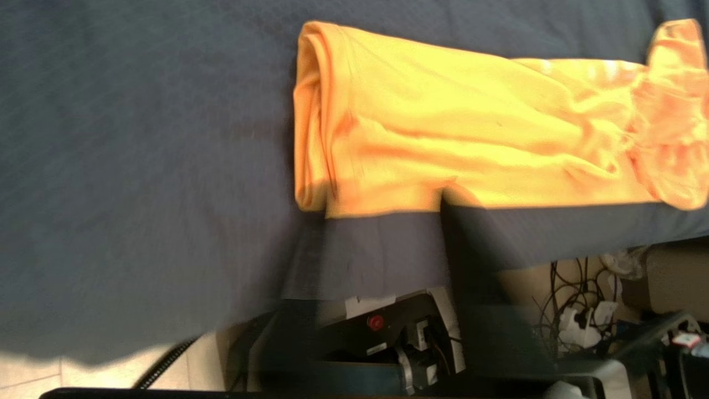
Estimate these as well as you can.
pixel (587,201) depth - 38.6 cm
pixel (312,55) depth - 22.4 cm
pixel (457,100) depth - 26.8 cm
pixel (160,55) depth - 20.3 cm
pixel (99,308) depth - 21.1 cm
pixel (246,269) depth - 24.0 cm
